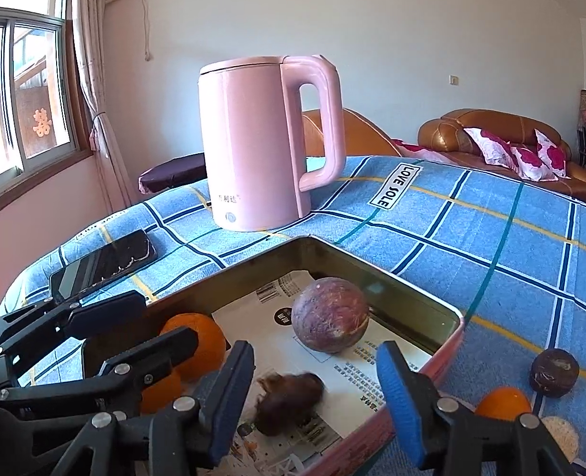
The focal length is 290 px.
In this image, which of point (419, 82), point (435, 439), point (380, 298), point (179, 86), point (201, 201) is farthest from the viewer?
point (419, 82)

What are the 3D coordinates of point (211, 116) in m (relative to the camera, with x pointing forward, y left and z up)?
(0.327, 0.100, 0.149)

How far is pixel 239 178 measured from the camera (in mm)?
344

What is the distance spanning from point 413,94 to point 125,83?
91.75 inches

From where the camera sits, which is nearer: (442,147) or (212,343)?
(212,343)

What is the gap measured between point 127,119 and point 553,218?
8.172ft

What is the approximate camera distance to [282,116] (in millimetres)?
322

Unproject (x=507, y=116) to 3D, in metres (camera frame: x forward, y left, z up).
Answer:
(2.050, -1.979, 1.233)

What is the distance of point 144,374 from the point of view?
102 mm

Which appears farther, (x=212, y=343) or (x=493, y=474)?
(x=212, y=343)

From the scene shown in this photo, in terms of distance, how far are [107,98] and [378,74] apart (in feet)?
7.063

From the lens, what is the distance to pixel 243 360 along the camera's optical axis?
3.86 inches

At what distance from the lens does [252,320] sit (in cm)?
21.9

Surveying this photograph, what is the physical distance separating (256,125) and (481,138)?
2.171m

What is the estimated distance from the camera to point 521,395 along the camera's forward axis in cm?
10.0

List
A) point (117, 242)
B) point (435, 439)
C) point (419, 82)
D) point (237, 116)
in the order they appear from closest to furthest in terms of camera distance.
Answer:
point (435, 439) < point (237, 116) < point (117, 242) < point (419, 82)

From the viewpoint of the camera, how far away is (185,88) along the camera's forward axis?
1.906 metres

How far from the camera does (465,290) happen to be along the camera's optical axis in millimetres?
217

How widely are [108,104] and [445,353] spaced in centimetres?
255.3

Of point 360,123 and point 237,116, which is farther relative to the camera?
point 360,123

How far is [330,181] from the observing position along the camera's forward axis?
345 millimetres

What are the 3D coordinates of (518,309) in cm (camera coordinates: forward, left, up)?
(18.5, -18.7, -5.5)

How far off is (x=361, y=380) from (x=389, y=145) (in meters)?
1.052
